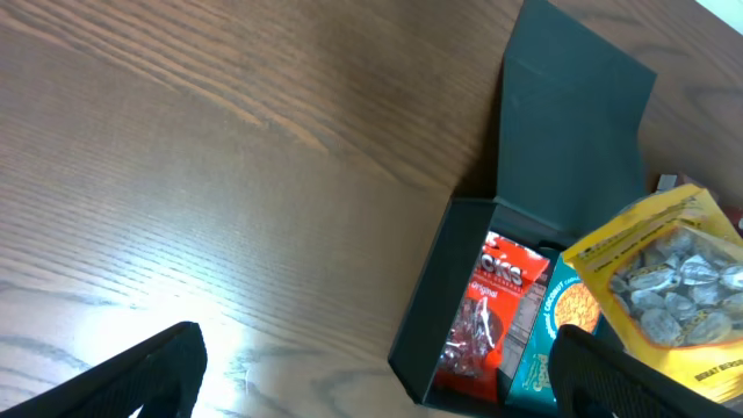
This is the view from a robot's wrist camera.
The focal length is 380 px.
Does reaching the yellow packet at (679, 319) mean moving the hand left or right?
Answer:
Right.
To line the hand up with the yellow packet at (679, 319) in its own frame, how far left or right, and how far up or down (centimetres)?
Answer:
19.2 cm right and 9.2 cm down.
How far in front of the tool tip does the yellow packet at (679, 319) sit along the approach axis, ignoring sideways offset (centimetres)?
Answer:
Roughly 10.9 cm.
